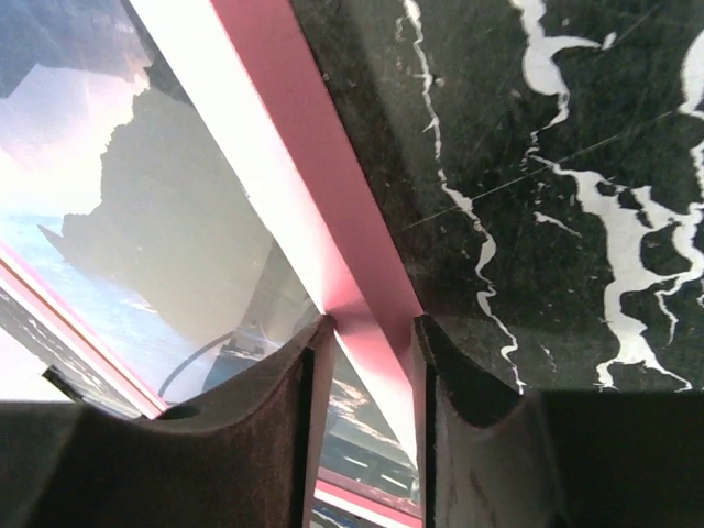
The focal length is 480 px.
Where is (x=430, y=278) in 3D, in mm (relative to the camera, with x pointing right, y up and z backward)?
(24, -5, -143)

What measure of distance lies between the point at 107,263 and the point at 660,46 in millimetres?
265

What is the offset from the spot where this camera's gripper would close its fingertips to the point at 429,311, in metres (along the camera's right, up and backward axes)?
(0.020, 0.003, -0.006)

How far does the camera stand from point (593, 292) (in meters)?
0.11

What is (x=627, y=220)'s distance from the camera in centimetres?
9.7

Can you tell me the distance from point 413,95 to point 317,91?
24 millimetres

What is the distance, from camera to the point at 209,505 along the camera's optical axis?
6.4 centimetres

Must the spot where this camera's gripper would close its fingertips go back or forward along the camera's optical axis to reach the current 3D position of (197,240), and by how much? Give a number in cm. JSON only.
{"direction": "forward", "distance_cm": 4.4}

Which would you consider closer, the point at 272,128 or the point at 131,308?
the point at 272,128

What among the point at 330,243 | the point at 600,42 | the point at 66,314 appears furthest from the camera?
the point at 66,314

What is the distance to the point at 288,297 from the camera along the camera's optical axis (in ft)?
0.61

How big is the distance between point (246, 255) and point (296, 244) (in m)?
0.05

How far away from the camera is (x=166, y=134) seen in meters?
0.15

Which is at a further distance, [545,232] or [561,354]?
[561,354]

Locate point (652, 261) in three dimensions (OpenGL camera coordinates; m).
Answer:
(0.067, 0.001, -0.100)

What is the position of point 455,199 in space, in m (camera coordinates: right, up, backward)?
(0.026, 0.016, -0.117)

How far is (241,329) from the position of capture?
23.6cm

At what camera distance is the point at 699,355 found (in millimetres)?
110

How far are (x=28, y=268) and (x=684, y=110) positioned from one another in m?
0.40

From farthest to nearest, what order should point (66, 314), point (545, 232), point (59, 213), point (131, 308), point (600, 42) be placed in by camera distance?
point (66, 314), point (131, 308), point (59, 213), point (545, 232), point (600, 42)

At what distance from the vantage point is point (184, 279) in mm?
229

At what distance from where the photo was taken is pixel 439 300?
0.15m

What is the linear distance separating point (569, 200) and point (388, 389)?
0.10 m

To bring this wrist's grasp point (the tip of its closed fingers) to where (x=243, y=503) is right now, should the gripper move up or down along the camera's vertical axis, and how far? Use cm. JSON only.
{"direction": "down", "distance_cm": 1.9}

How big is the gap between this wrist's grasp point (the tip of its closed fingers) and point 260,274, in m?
0.06

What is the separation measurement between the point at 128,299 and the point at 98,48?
184mm

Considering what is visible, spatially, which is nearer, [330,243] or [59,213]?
[330,243]
